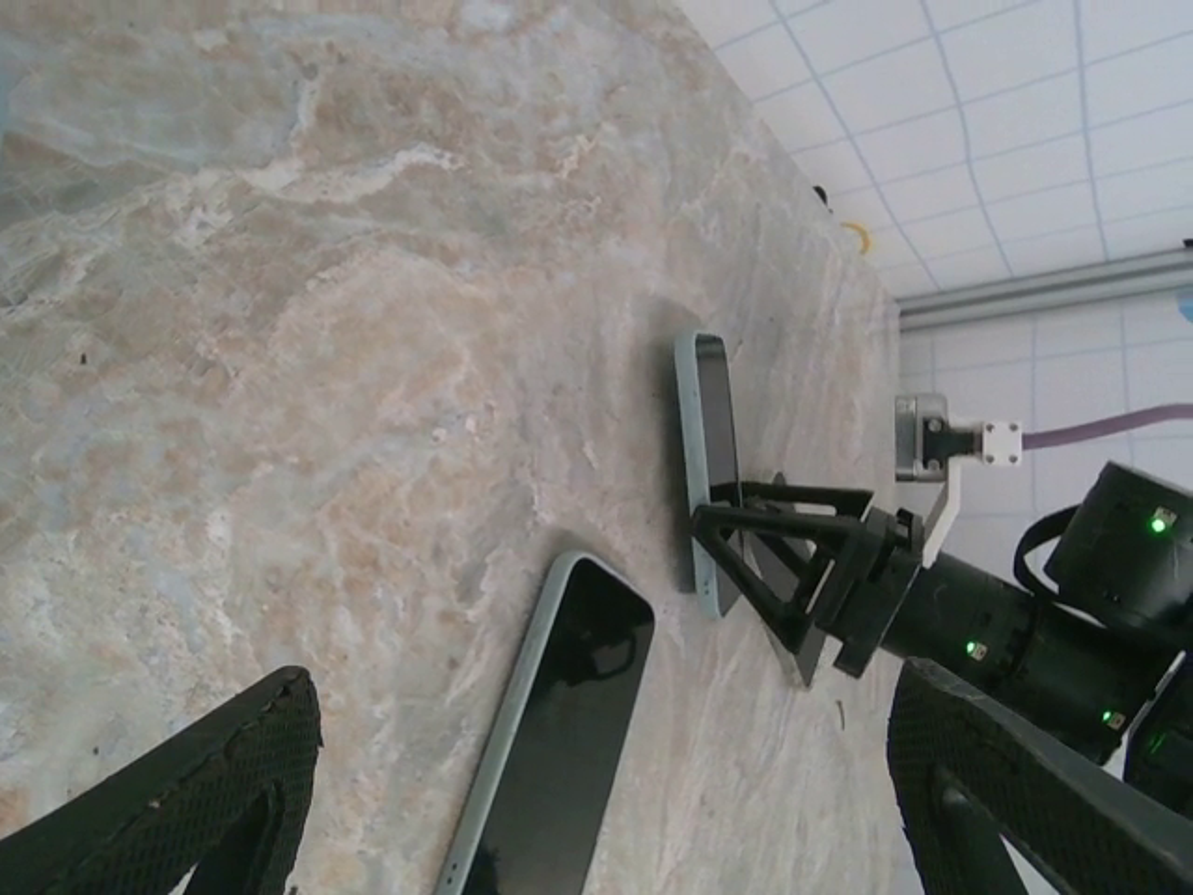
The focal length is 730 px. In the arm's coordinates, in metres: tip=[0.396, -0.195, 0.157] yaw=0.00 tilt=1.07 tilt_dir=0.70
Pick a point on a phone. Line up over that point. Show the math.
Phone: pixel (541, 791)
Spot straight below the gripper: (128, 628)
Error right in the image: about 0.145 m
Error up in the image: about -0.075 m
Image right, in the arm's axes = (cos(yaw), sin(yaw)) = (cos(0.00), sin(0.00)) = (1.000, 0.000)
Image up, in the arm's axes = (-sin(yaw), cos(yaw)) = (0.000, 1.000)
Move = error right * image right + error up * image up = 0.145 * (1.000, 0.000) + (-0.075) * (0.000, 1.000) = (0.145, -0.075) m
Target = tip + move = (0.396, -0.195) + (0.145, -0.075) = (0.541, -0.270) m
Length of the move = sqrt(0.145^2 + (-0.075)^2) = 0.163 m
Lined up already (within 0.02 m)? 0.163 >= 0.02, so no
